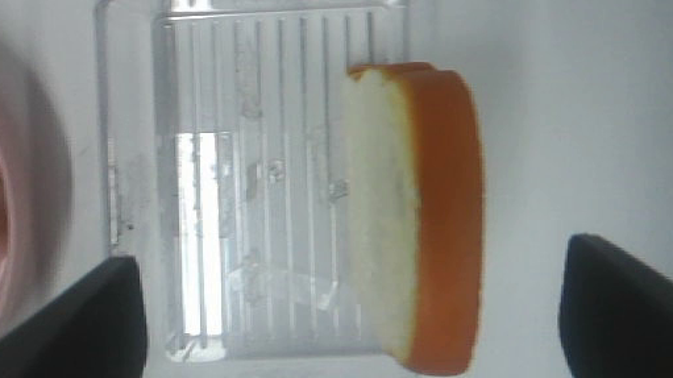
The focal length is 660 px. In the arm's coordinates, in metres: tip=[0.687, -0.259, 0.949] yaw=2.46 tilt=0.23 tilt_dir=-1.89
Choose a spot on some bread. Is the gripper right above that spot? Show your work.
Bread: at (411, 123)
Spot straight below the gripper: (361, 150)
Gap right in the picture ~ 0.016 m
Gap up in the picture ~ 0.018 m
Picture right, in the arm's axes = (cos(yaw), sin(yaw)) = (cos(2.46), sin(2.46)) = (-0.777, 0.630)
Picture up, in the arm's axes = (-sin(yaw), cos(yaw)) = (-0.630, -0.777)
Move = gap right * picture right + gap up * picture up = 0.016 * (-0.777, 0.630) + 0.018 * (-0.630, -0.777) = (-0.024, -0.004) m
Goal = tip + move = (0.687, -0.259) + (-0.024, -0.004) = (0.663, -0.263) m
Distance to move = sqrt((-0.024)**2 + (-0.004)**2) = 0.024 m
Lined up (within 0.02 m)? 0.024 >= 0.02, so no
